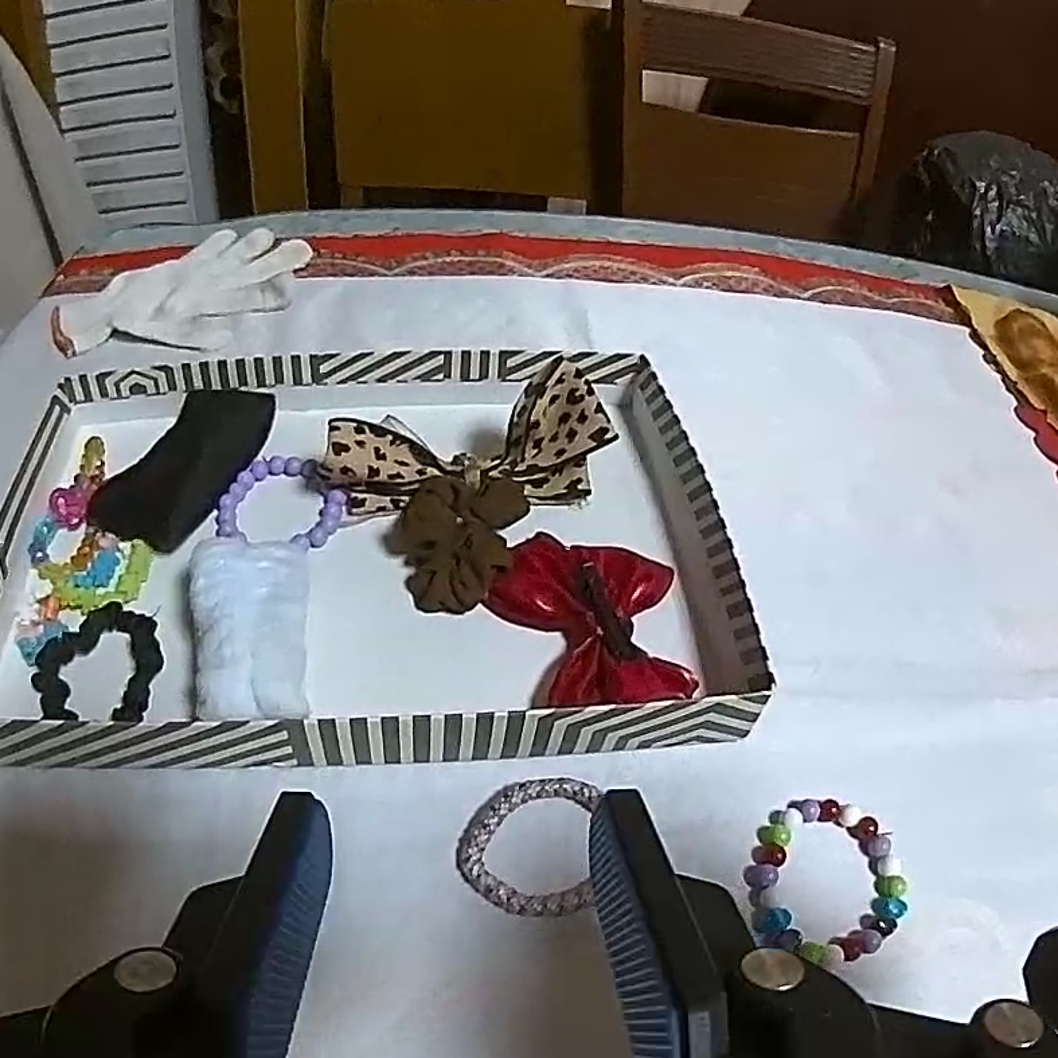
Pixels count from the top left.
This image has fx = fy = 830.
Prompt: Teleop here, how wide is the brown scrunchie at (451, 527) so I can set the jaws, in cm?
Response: 4.8 cm.

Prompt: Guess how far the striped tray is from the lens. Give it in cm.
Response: 38.1 cm.

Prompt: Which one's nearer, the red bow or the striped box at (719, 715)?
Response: The striped box.

